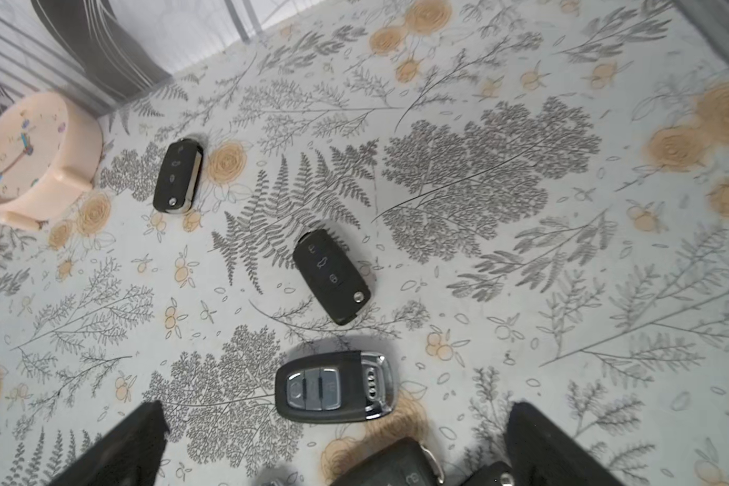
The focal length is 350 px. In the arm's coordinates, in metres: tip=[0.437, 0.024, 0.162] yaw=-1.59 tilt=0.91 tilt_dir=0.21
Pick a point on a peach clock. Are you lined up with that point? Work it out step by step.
Peach clock: at (40, 149)
Spot straight below the gripper: (400, 402)
Offset right in the image: about -0.342 m
Offset up in the image: about 0.210 m
Image right, in the arm's axes = (cos(yaw), sin(yaw)) = (cos(-1.59), sin(-1.59)) = (-0.019, -1.000)
Image up, in the arm's axes = (-sin(yaw), cos(yaw)) = (1.000, -0.019)
Move = offset right * image right + offset up * image up = -0.342 * (-0.019, -1.000) + 0.210 * (1.000, -0.019) = (0.216, 0.338) m
Target = tip + move = (0.437, 0.024) + (0.216, 0.338) = (0.653, 0.362) m
Distance to move = sqrt(0.216^2 + 0.338^2) = 0.401 m
Lined up (within 0.02 m)? 0.401 >= 0.02, so no
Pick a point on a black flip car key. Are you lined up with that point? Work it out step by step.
Black flip car key: at (183, 158)
Spot straight below the gripper: (400, 402)
Offset right in the image: about -0.177 m
Offset up in the image: about 0.182 m
Image right, in the arm's axes = (cos(yaw), sin(yaw)) = (cos(-1.59), sin(-1.59)) = (-0.019, -1.000)
Image up, in the arm's axes = (-sin(yaw), cos(yaw)) = (1.000, -0.019)
Move = offset right * image right + offset up * image up = -0.177 * (-0.019, -1.000) + 0.182 * (1.000, -0.019) = (0.185, 0.174) m
Target = tip + move = (0.437, 0.024) + (0.185, 0.174) = (0.622, 0.198) m
Distance to move = sqrt(0.185^2 + 0.174^2) = 0.254 m
Lined up (within 0.02 m)? 0.254 >= 0.02, so no
